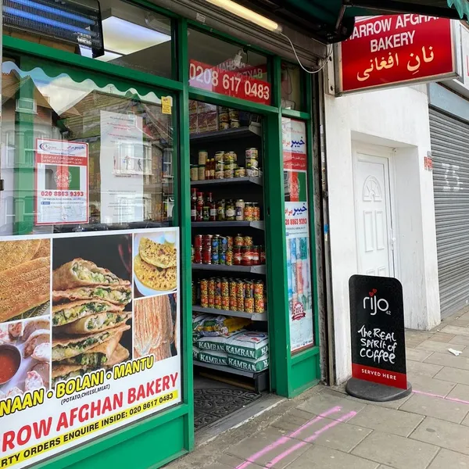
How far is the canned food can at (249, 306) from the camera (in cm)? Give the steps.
Opposite edges: (249, 297), (249, 312)
Physical size ≈ 14.8 cm
Size in the image = 312 - 297 = 15 px
Focal length ≈ 440 px
Distance from the camera = focal length × physical size / size in the image = 440 × 14.8 / 15 = 434.1 cm
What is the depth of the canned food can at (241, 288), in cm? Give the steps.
Opposite edges: (240, 279), (240, 297)
Physical size ≈ 18.0 cm
Size in the image = 297 - 279 = 18 px
Distance from the camera = focal length × physical size / size in the image = 440 × 18.0 / 18 = 440.0 cm
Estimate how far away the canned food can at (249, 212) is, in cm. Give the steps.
Opposite edges: (249, 202), (248, 220)
Physical size ≈ 18.1 cm
Size in the image = √((249 - 248)² + (220 - 202)²) = 18 px
Distance from the camera = focal length × physical size / size in the image = 440 × 18.1 / 18 = 442.4 cm
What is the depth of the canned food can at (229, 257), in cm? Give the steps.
Opposite edges: (229, 249), (228, 265)
Physical size ≈ 15.9 cm
Size in the image = √((229 - 228)² + (265 - 249)²) = 16 px
Distance from the camera = focal length × physical size / size in the image = 440 × 15.9 / 16 = 437.2 cm
